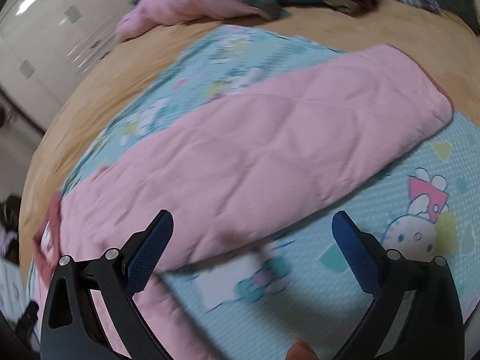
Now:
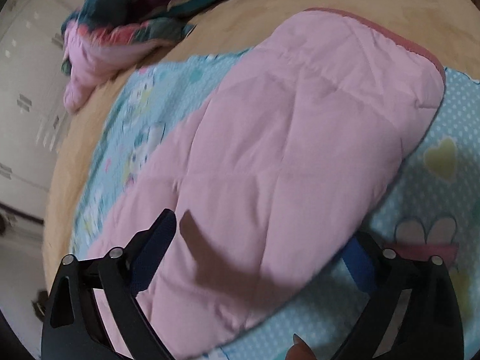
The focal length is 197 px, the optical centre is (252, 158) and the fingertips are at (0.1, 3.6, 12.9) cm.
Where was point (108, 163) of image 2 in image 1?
[181, 82]
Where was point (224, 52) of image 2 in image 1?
[325, 45]
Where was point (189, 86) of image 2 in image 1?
[294, 54]
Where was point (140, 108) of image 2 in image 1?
[233, 52]
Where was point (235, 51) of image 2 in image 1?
[334, 48]
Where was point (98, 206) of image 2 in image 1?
[156, 112]
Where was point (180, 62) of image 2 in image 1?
[284, 35]
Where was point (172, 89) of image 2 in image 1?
[277, 50]
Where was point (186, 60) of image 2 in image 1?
[291, 36]
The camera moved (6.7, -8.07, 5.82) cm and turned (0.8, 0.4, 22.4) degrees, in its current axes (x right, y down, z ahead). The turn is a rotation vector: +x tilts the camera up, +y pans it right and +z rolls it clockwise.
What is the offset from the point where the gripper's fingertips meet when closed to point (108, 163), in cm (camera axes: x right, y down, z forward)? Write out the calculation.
Match in image 1: (181, 82)
Lens distortion: too large to triangulate
Estimated depth ≈ 25.2 cm
Right of the camera ≈ -23.1 cm
Down from the camera ≈ 0.8 cm
From the fingertips = (right, down, depth) − fingertips = (-23.1, 0.8, 25.2) − (0.1, 3.6, 12.9) = (-23.2, -2.8, 12.3) cm
Between the fingers? no
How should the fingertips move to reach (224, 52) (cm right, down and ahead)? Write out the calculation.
Match in image 1: (325, 45)
Lens distortion: too large to triangulate
Estimated depth ≈ 19.8 cm
Right of the camera ≈ -3.2 cm
Down from the camera ≈ -12.0 cm
From the fingertips = (right, down, depth) − fingertips = (-3.2, -12.0, 19.8) − (0.1, 3.6, 12.9) = (-3.3, -15.6, 6.9) cm
Between the fingers? no
